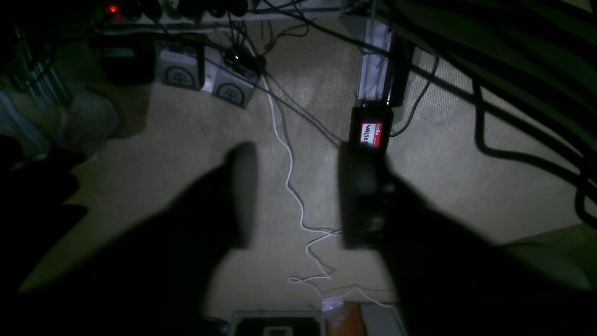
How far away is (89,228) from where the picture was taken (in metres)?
0.95

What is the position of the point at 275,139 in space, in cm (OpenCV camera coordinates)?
(-7.7, -8.8, 71.0)

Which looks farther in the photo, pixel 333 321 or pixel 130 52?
pixel 333 321

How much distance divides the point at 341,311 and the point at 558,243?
89.6cm

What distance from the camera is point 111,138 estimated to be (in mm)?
722

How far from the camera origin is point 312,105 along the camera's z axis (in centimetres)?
64.9

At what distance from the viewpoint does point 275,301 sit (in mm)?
1202

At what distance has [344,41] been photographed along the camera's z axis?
55.9 centimetres

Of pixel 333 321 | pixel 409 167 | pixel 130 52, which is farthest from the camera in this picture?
pixel 333 321

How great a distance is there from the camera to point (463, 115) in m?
0.66

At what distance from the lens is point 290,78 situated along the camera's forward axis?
0.61 metres

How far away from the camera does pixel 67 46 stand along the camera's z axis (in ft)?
1.92

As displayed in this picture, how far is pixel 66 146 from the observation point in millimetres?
579

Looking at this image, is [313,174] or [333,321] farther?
[333,321]

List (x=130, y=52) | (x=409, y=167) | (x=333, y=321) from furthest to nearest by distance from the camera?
(x=333, y=321)
(x=409, y=167)
(x=130, y=52)

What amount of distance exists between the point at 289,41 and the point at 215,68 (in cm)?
18.1

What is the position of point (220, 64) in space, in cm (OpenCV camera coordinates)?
(-18.9, -24.3, 57.9)

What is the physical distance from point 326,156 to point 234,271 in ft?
2.24

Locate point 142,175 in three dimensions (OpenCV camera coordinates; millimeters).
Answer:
(-510, 14, 798)

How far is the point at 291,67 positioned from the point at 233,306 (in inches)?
45.99

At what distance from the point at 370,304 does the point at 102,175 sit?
1165 mm

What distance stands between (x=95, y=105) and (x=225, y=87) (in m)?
0.33
